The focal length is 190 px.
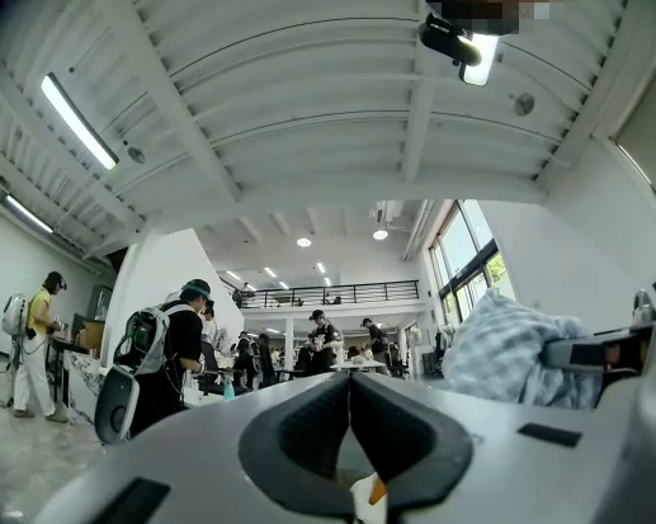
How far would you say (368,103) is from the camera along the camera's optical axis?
4.368ft

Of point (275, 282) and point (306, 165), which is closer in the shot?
point (306, 165)

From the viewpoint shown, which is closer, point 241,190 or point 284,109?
point 284,109

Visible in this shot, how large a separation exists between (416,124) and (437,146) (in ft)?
1.546

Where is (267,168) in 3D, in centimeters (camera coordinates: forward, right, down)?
(194.7, -66.1, -100.9)

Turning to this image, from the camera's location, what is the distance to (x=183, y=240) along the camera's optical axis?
3820 millimetres

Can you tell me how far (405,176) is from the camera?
1.799m

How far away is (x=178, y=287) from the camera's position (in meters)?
3.561

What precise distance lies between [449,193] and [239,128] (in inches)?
86.59

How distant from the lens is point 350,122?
4.929 feet

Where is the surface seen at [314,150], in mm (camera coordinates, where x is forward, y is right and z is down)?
(1771, -152, -1102)

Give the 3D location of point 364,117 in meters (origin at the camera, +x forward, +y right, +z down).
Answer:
(1.444, 0.290, -1.264)

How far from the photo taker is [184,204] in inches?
91.31

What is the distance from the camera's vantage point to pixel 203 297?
1364 millimetres

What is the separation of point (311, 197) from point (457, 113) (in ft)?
5.342

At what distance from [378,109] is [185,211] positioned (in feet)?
8.425

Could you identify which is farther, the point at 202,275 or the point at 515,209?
the point at 202,275

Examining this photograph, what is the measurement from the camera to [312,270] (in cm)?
747.5

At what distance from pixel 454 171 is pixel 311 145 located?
1589 mm

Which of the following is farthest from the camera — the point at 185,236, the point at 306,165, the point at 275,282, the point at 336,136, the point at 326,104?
the point at 275,282

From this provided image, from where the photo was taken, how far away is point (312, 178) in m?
2.057

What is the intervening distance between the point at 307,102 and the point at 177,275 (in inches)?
159.16

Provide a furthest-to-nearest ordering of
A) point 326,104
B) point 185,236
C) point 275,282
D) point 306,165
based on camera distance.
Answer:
1. point 275,282
2. point 185,236
3. point 306,165
4. point 326,104
